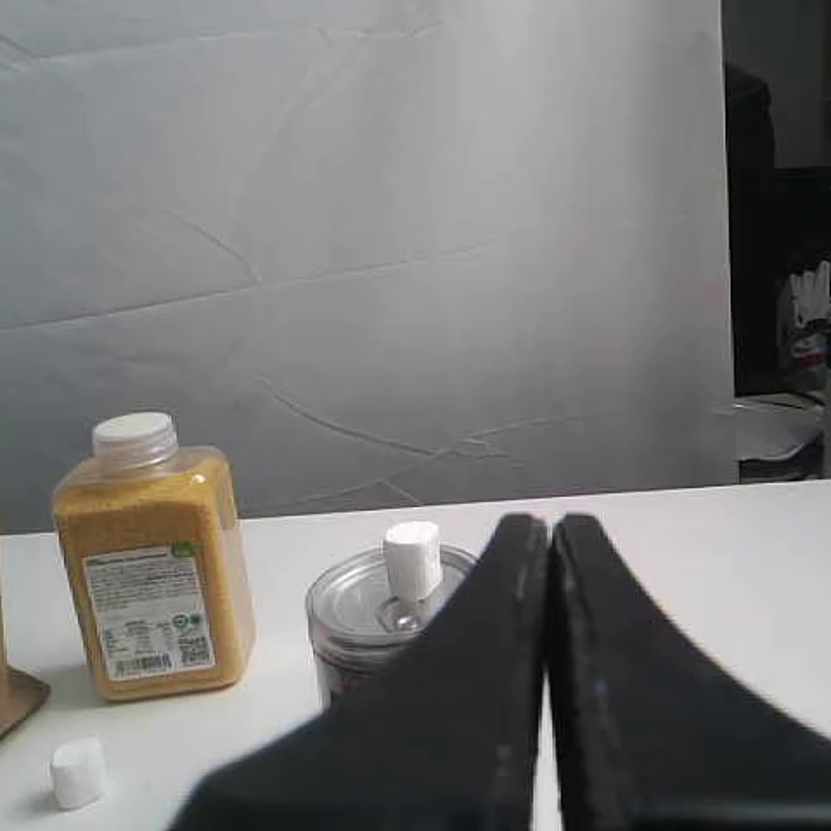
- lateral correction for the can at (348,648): left
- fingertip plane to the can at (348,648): 0.168 m
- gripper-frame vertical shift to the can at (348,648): 0.134 m down
